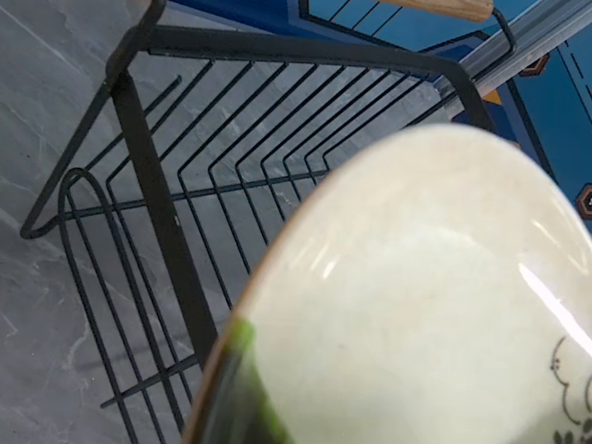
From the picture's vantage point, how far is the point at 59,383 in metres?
0.302

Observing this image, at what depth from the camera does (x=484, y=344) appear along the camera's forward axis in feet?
0.443

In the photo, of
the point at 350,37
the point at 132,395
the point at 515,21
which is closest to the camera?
the point at 132,395

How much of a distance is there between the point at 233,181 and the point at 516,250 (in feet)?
1.065

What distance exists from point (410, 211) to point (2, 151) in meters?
0.297

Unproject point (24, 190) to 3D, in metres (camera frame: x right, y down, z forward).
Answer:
(-0.161, -0.017, 0.333)

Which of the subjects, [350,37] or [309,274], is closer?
[309,274]

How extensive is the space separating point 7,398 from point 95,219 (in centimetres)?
11.4

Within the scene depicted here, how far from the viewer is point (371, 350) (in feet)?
0.367

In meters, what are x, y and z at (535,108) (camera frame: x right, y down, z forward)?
(0.315, -0.138, 0.731)

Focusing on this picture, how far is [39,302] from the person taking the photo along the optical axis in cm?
31.2

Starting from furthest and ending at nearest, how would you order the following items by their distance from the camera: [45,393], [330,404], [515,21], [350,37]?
[515,21]
[350,37]
[45,393]
[330,404]

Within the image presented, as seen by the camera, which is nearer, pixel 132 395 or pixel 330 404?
pixel 330 404

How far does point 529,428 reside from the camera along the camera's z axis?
14.1 cm

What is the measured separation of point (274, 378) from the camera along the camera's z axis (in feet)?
0.296

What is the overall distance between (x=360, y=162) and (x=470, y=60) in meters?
0.731

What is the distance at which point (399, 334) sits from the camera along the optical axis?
11.7 cm

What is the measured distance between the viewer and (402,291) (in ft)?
0.383

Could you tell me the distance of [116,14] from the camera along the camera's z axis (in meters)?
0.435

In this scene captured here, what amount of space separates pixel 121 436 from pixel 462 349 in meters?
0.242

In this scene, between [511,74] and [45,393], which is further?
[511,74]

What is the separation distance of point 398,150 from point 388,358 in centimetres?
4.1

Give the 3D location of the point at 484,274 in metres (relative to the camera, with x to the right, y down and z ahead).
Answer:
(0.046, 0.012, 0.134)
